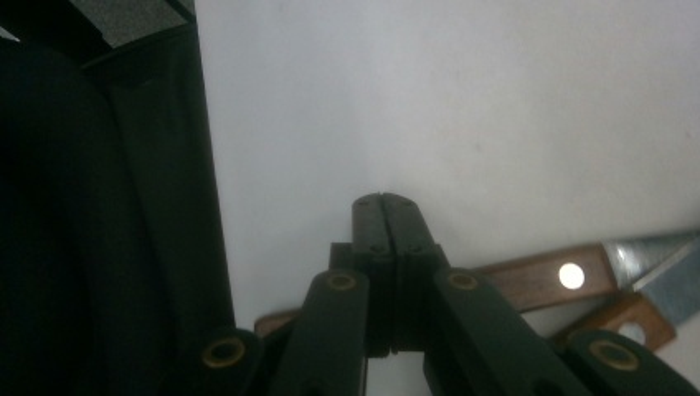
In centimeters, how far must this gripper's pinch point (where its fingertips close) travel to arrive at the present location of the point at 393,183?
1.2

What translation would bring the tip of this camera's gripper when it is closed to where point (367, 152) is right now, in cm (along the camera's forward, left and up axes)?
(0.5, 0.3, 2.1)

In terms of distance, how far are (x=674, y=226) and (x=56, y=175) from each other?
0.245 m

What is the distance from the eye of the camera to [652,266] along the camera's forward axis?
0.094 metres

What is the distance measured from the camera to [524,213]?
104 millimetres

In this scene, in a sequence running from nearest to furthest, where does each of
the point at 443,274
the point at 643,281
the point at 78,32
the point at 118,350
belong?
the point at 443,274 → the point at 643,281 → the point at 118,350 → the point at 78,32

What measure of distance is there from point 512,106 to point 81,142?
0.203 metres

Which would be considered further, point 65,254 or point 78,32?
point 78,32

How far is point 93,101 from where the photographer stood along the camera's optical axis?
201 mm

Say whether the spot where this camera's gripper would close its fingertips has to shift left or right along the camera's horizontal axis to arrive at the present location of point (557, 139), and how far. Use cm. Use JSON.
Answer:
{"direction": "right", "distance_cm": 5.3}

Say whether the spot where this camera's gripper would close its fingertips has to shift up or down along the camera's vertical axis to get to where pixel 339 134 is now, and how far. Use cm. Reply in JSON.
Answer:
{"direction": "up", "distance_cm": 2.8}

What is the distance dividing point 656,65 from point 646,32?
0.44 inches

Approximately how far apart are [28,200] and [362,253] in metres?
0.181

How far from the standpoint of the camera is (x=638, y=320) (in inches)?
3.35

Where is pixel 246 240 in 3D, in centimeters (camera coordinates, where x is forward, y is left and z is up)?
(12.0, 3.4, -1.4)

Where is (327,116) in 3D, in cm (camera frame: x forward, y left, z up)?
(12.3, 0.7, 2.8)

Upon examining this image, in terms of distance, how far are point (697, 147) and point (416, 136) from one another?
3.02 inches

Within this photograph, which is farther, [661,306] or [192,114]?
[192,114]

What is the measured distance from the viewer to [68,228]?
0.549 ft

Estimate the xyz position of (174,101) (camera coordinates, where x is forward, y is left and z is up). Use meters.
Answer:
(0.200, 0.098, 0.054)

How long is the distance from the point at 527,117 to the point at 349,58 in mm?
62

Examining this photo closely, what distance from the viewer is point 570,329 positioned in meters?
0.088

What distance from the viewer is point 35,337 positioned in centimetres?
14.8

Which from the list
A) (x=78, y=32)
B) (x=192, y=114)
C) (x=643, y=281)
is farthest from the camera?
(x=78, y=32)

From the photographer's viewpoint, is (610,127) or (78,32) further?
(78,32)

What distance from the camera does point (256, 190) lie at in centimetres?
12.3

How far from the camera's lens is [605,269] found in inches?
3.75
